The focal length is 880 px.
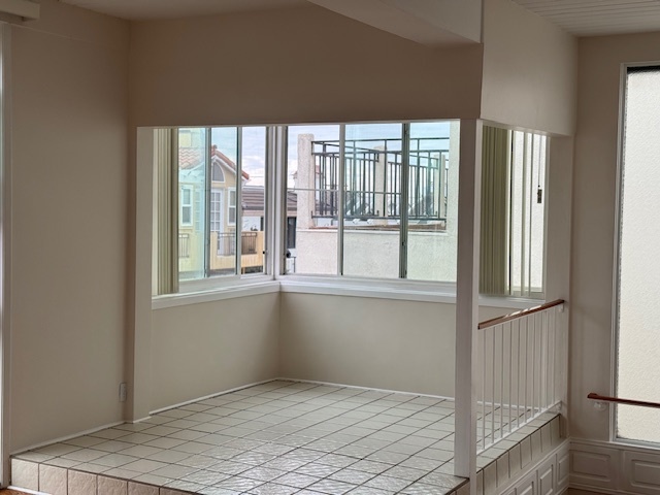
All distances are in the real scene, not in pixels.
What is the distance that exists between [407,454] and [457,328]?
0.84 metres

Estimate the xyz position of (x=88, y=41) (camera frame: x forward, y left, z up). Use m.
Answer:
(4.92, 1.35, 1.15)

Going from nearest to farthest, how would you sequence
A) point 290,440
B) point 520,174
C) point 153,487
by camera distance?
point 153,487, point 290,440, point 520,174

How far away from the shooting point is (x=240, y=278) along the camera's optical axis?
6.54 meters

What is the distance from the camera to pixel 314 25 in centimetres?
472

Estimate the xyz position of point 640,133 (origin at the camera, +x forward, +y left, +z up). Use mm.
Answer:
(5371, -1894, 694)

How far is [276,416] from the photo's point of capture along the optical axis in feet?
18.2

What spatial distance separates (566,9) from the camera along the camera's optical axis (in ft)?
15.3

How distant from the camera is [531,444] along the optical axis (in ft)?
16.6

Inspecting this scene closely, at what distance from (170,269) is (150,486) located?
1900 mm

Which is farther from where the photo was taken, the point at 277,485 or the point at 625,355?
the point at 625,355

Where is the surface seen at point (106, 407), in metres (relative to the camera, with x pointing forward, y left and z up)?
(5.16, 1.31, -0.94)

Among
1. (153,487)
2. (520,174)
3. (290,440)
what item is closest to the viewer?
(153,487)

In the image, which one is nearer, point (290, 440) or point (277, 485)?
point (277, 485)

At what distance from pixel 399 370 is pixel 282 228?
57.7 inches

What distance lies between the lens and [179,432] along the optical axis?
200 inches

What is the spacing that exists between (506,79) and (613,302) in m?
1.74

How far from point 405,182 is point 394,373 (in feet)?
4.50

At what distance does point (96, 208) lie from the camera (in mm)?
5004

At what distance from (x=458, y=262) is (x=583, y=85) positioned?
184cm

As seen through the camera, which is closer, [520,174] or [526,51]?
[526,51]

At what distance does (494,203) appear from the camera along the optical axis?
19.3 feet

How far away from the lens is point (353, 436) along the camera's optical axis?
5.09 metres
